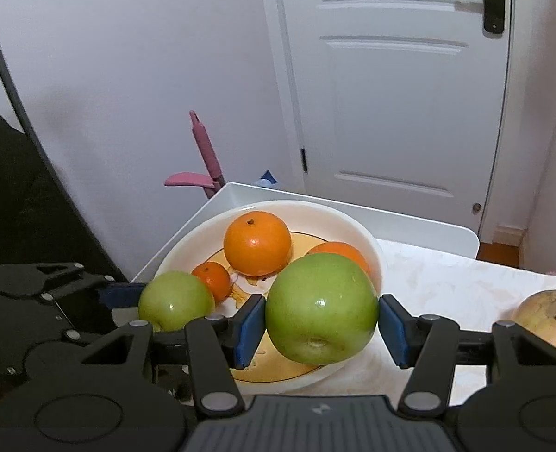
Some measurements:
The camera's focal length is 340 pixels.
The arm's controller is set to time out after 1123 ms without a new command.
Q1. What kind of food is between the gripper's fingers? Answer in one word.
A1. Fruit

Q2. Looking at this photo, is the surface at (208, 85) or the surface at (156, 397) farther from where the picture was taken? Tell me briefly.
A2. My answer is the surface at (208, 85).

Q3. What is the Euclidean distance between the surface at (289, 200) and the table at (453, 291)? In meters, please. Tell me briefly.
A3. Straight line: 0.187 metres.

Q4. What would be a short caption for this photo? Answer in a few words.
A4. Robot gripper above a plate of fruit

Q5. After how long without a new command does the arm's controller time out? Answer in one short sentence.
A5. The controller times out after 1123 ms.

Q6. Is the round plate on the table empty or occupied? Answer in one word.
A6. Occupied

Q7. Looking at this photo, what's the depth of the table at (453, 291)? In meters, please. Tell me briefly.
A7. Roughly 0.270 metres.

